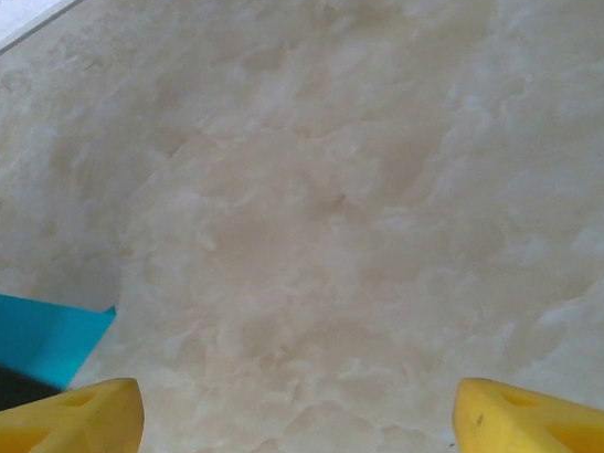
Less than 10 cm from the camera: is that where the spot at x=33, y=350 is?
1) Yes
2) No
Answer: 2)
distance camera the spot at x=393, y=439
1) 9.1 cm
2) 18.4 cm
Answer: 2)
How far away does the spot at x=226, y=27 sit from the point where this was shot?
1) 34.3 cm
2) 225.3 cm
3) 64.2 cm
4) 120.3 cm
Answer: 1)
If you measured from the camera, would the spot at x=435, y=175 or the spot at x=531, y=330 be closer?
1) the spot at x=531, y=330
2) the spot at x=435, y=175
Answer: 1)
the camera and the spot at x=552, y=165 less than 50 cm apart?
1) No
2) Yes
Answer: 2)
Report the point-to-point distance between the spot at x=552, y=165 and the spot at x=33, y=350.
1) 30.6 cm
2) 49.8 cm
Answer: 1)
How much distance lies between the spot at x=437, y=306 and the spot at x=435, y=175, point to point?
1) 3.4 cm
2) 6.7 cm
Answer: 2)
Measure the spot at x=531, y=330 to the spot at x=393, y=439, straight line.
1) 1.5 cm
2) 7.3 cm
3) 16.1 cm
4) 3.4 cm
Answer: 2)
